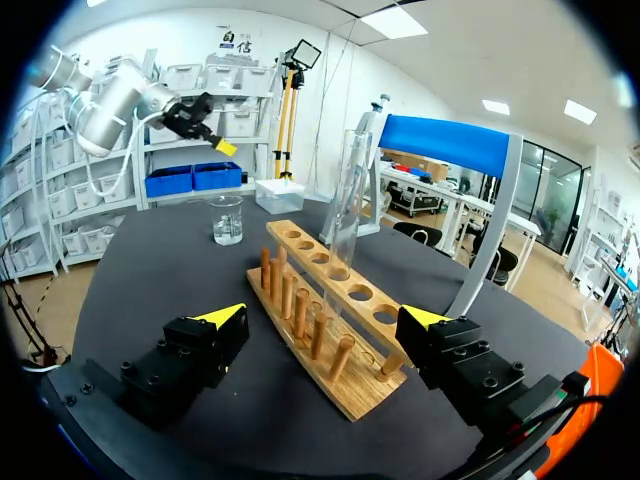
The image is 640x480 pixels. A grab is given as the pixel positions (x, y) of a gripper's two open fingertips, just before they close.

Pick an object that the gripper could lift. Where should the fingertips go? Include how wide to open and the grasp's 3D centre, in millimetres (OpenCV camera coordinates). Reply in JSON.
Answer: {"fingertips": [[275, 292], [301, 304]], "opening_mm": 33, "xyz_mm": [-38, 69, 213]}

